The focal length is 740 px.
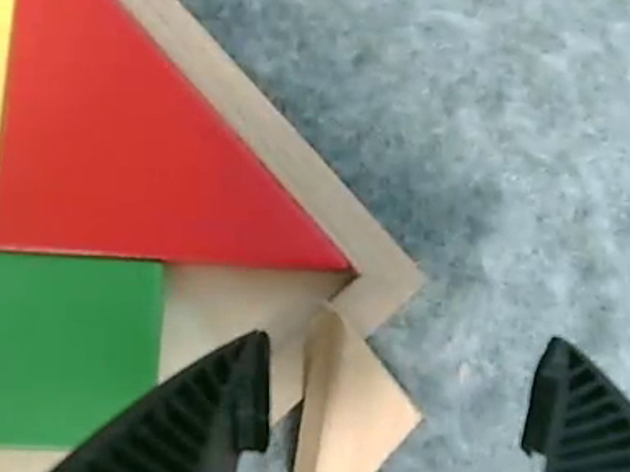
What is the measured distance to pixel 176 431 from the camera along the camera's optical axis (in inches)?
3.87

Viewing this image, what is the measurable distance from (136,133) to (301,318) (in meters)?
0.048

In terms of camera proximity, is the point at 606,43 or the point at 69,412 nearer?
the point at 69,412

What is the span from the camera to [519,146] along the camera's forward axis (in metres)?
0.163

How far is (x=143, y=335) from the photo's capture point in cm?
13.8

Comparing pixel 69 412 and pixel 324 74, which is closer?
pixel 69 412

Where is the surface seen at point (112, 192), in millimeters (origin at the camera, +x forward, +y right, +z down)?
(140, -38, -8)

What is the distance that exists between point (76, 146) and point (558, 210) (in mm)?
102

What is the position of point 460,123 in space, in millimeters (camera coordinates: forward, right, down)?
(162, 32, -25)

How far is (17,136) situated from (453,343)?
9.6cm

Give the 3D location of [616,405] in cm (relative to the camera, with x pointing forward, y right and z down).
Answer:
(10.3, 4.2, 2.4)

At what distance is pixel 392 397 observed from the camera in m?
0.148

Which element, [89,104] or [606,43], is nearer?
[89,104]

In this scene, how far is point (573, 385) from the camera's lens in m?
0.108

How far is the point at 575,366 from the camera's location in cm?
11.2

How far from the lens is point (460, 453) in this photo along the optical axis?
15.3cm

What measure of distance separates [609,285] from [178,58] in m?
0.104

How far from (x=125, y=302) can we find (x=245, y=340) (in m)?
0.032

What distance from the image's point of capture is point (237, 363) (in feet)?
0.371

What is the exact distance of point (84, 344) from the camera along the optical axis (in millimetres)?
136

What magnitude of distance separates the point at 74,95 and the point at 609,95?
116 mm
